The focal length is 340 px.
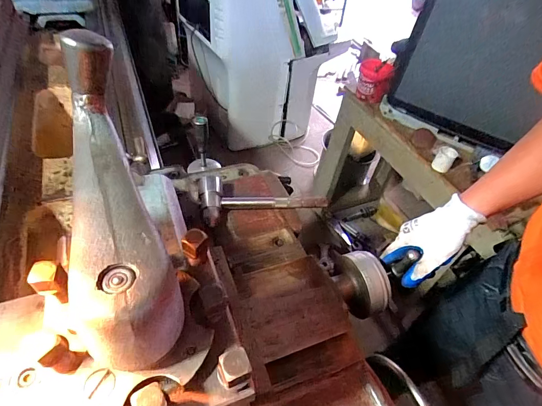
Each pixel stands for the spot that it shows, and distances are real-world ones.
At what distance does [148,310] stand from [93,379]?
0.251 feet

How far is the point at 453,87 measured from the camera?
127.4 centimetres

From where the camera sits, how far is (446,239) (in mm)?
472

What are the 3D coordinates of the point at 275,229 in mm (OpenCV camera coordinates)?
(7, 46, 578)

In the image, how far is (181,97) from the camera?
2114 millimetres

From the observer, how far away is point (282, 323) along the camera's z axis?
44.2 cm

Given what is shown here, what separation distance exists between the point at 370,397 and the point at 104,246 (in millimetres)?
374

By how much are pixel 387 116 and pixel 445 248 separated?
908mm

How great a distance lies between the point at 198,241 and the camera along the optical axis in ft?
0.901

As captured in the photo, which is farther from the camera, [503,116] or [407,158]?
[503,116]

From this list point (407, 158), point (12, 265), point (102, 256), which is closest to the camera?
point (102, 256)

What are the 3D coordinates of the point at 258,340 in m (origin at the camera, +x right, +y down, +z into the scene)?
(-0.016, 0.171, 0.422)

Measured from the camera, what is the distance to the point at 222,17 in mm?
1595

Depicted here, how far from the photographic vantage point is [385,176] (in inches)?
77.13

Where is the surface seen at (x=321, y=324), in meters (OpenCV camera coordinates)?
(0.066, 0.160, 0.447)

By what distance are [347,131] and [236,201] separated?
103.9cm

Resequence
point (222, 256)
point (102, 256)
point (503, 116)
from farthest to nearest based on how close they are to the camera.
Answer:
1. point (503, 116)
2. point (222, 256)
3. point (102, 256)

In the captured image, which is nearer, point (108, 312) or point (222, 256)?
point (108, 312)

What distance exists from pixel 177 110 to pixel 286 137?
697 millimetres

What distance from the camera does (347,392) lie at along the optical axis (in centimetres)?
42.1

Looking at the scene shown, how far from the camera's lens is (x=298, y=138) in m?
2.260

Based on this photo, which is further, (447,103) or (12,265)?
(447,103)

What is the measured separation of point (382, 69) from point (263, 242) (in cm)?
101.0
